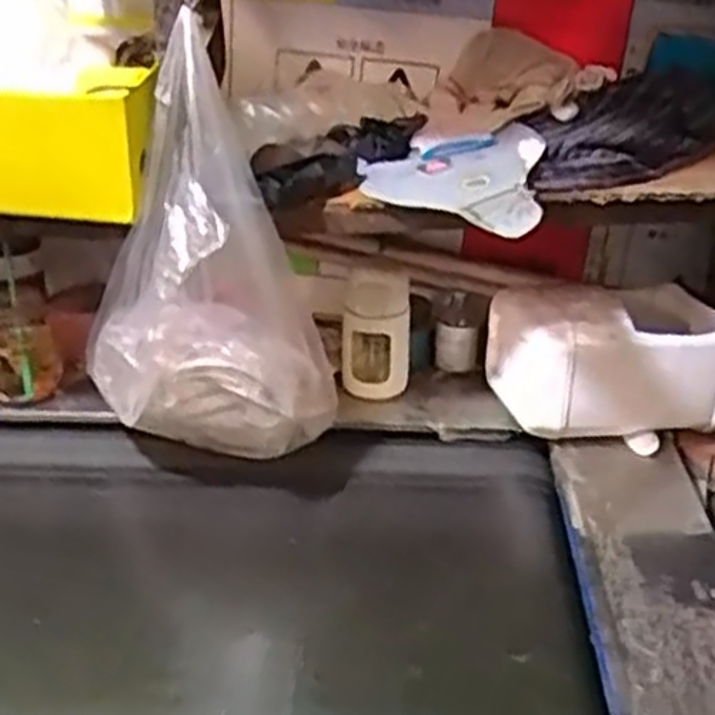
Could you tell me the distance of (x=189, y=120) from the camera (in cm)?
88.1

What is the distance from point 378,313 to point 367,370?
7.6 centimetres

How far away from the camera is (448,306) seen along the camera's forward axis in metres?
1.215

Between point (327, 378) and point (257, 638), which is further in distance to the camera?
point (327, 378)

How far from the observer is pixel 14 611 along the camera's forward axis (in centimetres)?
88.4

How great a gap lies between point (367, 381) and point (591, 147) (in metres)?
0.362

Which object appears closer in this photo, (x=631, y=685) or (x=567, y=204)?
(x=631, y=685)

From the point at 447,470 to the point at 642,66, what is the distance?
19.70 inches

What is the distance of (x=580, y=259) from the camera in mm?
1145

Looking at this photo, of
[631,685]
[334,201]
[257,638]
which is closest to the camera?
[631,685]

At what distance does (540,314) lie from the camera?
1.062m

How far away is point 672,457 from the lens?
42.29 inches

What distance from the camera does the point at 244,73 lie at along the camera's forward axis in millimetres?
1114

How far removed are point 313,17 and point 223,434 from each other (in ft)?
1.528

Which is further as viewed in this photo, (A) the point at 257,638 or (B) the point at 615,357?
(B) the point at 615,357

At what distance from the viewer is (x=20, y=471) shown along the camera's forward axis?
1.073 m

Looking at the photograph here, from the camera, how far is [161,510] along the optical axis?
3.338 feet

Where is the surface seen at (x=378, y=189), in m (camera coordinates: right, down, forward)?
(0.021, -0.162, 0.974)

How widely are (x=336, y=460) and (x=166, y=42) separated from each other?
1.456 ft

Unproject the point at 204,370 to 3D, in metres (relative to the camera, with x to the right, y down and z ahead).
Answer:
(-0.138, 0.011, 0.921)

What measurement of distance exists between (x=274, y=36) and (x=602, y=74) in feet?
1.173

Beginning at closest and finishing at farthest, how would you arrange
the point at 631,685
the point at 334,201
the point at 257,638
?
the point at 631,685, the point at 257,638, the point at 334,201

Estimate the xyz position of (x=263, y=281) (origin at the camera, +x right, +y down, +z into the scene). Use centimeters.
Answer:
(-8.7, -7.0, 94.5)
